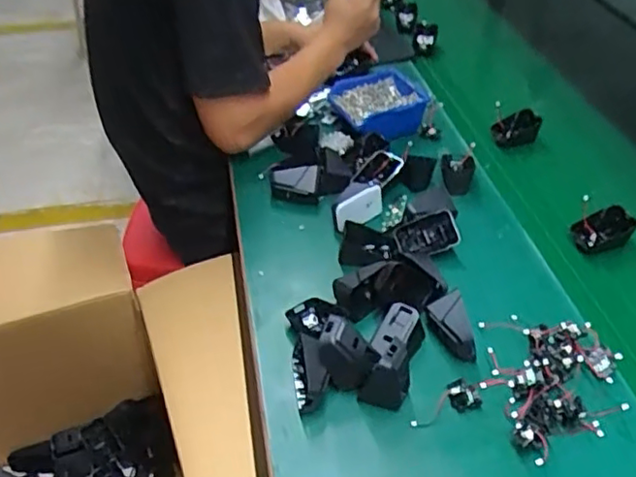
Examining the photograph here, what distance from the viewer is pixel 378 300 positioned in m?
0.65

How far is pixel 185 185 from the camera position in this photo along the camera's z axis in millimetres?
861

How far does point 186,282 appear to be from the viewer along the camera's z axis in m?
0.83

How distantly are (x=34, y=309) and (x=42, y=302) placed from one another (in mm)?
13

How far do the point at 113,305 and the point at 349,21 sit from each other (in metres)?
0.51

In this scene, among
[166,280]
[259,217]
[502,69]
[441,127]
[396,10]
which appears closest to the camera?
[259,217]

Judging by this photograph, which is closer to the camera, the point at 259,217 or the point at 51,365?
the point at 259,217

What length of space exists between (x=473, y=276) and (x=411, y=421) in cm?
23.1

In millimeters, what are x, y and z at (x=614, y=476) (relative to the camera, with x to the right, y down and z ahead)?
(253, 204, 528)

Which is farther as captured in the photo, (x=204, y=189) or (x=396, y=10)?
(x=396, y=10)

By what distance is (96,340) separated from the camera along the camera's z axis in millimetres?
844

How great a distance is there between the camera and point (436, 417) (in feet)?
1.86

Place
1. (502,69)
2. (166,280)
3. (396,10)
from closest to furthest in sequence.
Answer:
(166,280) → (396,10) → (502,69)

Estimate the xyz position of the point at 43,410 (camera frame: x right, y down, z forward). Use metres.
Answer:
(-0.390, 0.244, 0.875)

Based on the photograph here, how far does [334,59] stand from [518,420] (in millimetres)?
566

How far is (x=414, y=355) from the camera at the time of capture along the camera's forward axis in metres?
0.61

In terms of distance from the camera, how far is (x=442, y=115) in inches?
37.10

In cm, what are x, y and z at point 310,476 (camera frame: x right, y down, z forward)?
(-0.6, 20.5, 53.2)

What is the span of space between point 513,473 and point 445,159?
0.42 m

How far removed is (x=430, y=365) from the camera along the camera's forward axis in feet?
2.00

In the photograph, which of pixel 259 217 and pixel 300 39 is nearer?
pixel 259 217

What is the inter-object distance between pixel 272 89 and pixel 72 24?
141.3cm

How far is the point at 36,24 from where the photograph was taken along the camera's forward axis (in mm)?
1957
